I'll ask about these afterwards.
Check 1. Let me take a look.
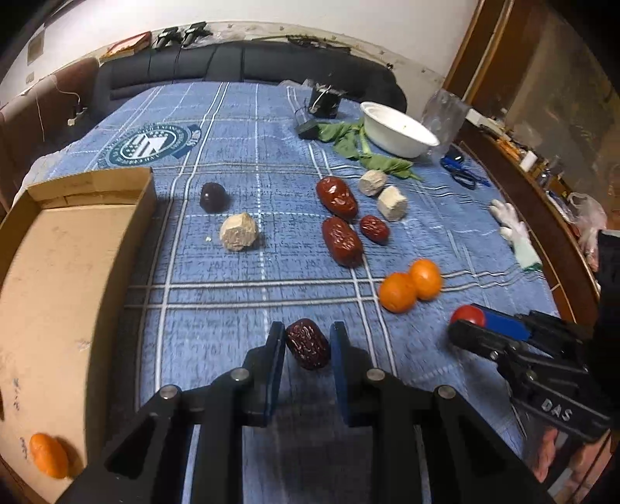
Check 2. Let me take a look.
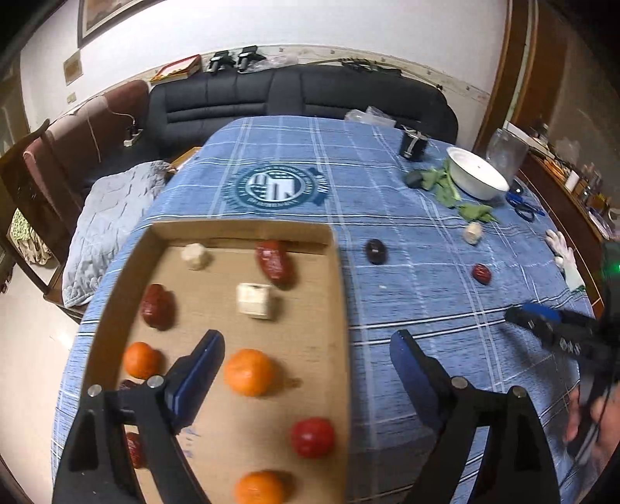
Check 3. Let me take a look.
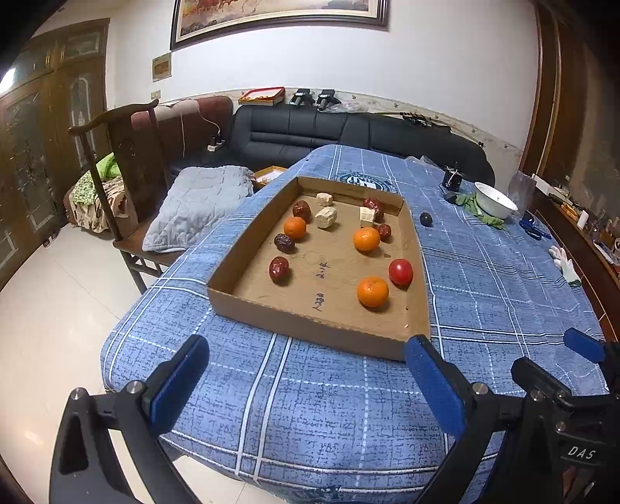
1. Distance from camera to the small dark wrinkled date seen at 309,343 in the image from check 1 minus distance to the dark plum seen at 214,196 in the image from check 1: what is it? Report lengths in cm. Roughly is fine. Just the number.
-7
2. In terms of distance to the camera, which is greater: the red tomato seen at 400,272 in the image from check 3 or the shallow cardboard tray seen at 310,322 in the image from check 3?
red tomato
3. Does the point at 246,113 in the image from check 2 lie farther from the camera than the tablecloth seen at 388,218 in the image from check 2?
Yes.
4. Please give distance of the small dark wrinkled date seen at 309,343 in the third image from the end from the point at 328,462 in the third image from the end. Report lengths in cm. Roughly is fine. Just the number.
8
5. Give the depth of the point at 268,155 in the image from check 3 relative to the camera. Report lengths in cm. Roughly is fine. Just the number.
139
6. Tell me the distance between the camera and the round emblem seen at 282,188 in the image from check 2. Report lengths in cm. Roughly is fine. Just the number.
32
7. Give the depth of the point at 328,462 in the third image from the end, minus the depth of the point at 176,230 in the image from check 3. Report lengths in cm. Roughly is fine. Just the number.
-56
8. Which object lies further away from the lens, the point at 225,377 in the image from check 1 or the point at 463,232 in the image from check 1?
point at 463,232 in the image from check 1
